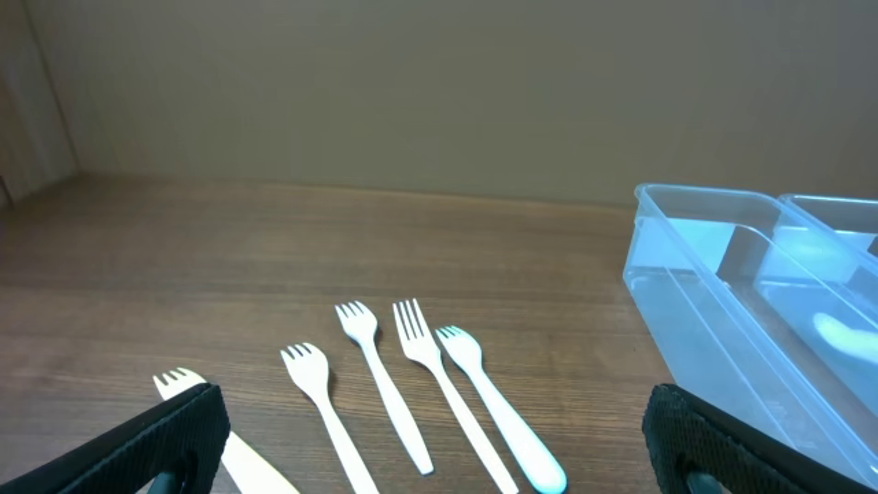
Is the white fork at (419, 345) less than 20 centimeters from where the fingers end?
Answer:
No
